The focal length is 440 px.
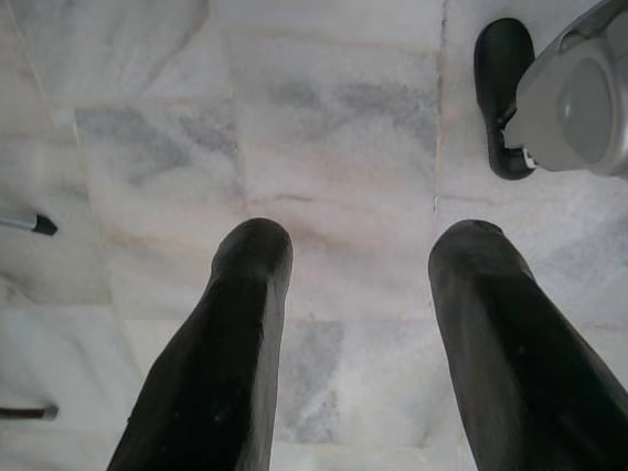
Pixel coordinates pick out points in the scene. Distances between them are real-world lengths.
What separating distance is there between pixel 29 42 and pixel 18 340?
52.7cm

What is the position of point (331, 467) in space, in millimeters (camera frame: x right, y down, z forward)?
(31, 406, 764)

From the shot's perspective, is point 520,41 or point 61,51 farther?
point 61,51

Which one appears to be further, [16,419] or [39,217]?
[16,419]

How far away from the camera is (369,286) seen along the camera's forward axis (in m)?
0.651

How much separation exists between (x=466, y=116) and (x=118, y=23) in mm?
475

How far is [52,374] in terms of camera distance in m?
0.824

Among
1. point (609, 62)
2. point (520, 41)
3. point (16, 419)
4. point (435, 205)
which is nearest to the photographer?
point (609, 62)

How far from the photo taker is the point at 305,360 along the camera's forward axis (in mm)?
711

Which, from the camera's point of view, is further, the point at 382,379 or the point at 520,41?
the point at 382,379

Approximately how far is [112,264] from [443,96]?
56.1cm

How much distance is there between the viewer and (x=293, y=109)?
0.589 metres

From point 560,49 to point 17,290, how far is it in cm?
87.3

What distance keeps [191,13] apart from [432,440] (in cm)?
73.2

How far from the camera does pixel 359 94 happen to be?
1.864 ft

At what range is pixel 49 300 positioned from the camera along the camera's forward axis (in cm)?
76.7

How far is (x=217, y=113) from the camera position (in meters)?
0.602

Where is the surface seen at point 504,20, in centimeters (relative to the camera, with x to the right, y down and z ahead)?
(22.5, -25.3, 50.5)

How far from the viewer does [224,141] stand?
2.020ft

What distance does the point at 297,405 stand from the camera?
736 mm

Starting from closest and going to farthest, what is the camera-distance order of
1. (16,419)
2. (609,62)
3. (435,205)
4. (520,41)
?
(609,62) → (520,41) → (435,205) → (16,419)

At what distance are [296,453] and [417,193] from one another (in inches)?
19.85

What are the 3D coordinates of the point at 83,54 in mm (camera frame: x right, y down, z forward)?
(-319, -250, 607)
